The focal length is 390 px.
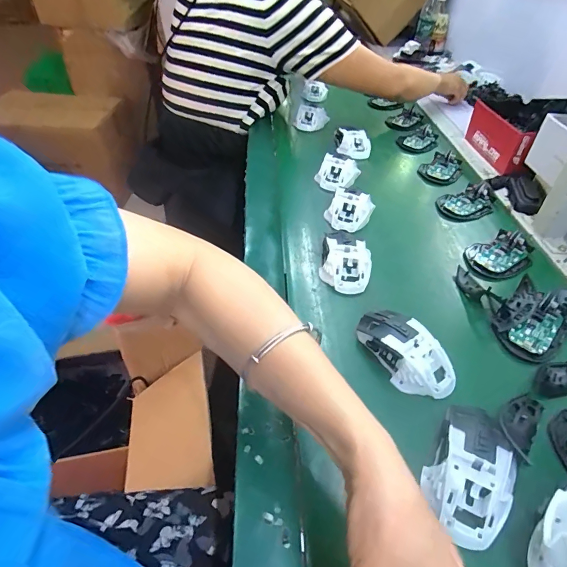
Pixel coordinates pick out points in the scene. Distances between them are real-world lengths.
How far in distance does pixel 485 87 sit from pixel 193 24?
832mm

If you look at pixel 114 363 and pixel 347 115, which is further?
pixel 114 363

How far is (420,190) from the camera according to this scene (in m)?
0.70

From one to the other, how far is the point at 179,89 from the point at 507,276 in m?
0.73

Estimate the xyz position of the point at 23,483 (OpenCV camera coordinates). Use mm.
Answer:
(-130, 101, 208)

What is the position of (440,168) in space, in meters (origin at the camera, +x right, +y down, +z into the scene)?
(0.308, -0.226, 0.740)

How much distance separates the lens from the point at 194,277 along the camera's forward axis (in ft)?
1.00

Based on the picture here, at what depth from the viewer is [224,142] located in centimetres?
91.0

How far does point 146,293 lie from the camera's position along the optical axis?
0.30 m

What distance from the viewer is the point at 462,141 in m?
0.85

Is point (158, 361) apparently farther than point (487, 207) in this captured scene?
Yes

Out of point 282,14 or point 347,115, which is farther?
point 347,115

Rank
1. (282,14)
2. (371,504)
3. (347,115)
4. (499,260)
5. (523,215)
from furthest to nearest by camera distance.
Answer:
1. (347,115)
2. (282,14)
3. (523,215)
4. (499,260)
5. (371,504)

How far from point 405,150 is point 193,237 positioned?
637mm

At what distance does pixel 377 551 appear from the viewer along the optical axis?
21.1cm

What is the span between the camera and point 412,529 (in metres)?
0.21

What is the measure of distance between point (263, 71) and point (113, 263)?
668 mm

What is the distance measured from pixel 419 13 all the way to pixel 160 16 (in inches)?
37.55

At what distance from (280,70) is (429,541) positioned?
0.82 meters

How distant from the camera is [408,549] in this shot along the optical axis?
210 mm

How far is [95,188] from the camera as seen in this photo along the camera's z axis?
26.2 centimetres

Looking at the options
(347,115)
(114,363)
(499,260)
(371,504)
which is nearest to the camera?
(371,504)

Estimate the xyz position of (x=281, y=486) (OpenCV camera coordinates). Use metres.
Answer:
(-0.001, 0.166, 0.323)
